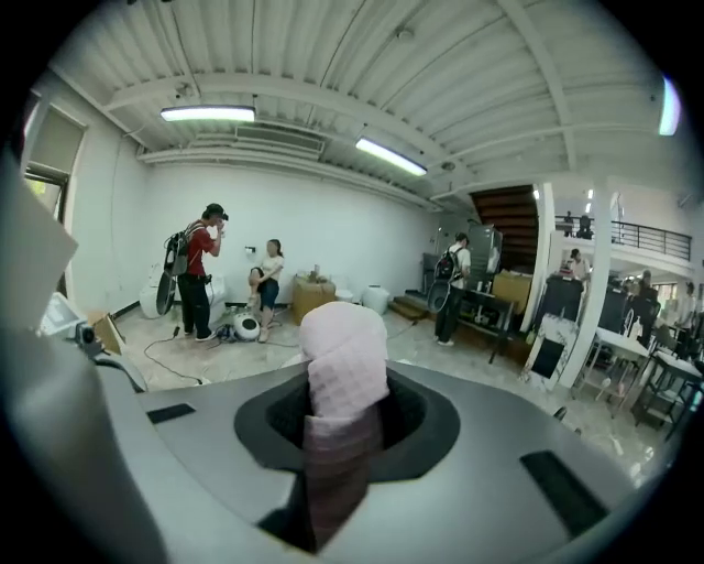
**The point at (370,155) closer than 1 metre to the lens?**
No

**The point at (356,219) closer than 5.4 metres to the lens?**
Yes

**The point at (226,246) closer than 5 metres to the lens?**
Yes

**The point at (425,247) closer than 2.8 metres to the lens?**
No

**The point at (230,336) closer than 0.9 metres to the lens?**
No

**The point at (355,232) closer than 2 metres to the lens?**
No

